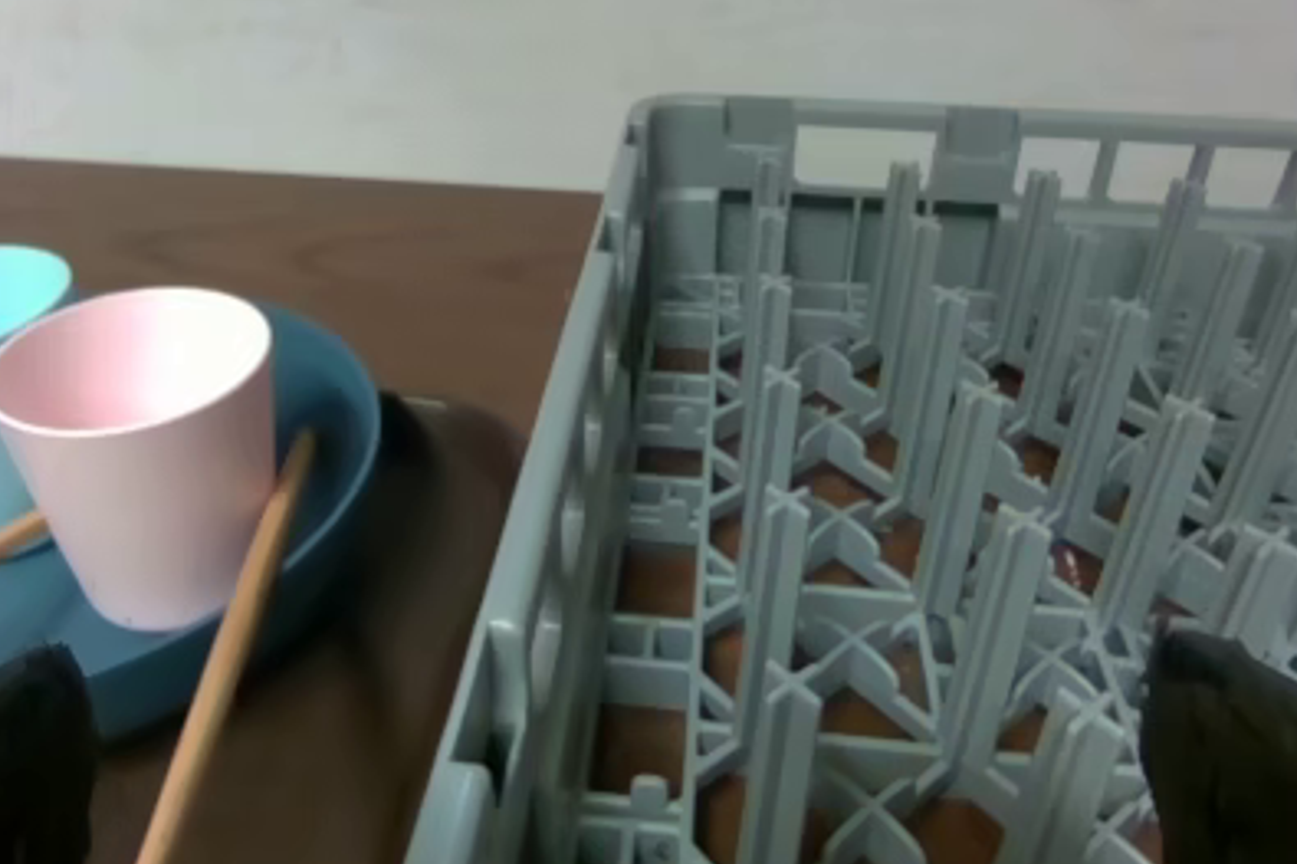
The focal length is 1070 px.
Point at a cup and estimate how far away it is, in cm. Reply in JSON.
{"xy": [126, 386], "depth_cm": 32.7}
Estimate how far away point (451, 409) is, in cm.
42.7
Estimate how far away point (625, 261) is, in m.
0.363
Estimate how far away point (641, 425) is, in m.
0.401
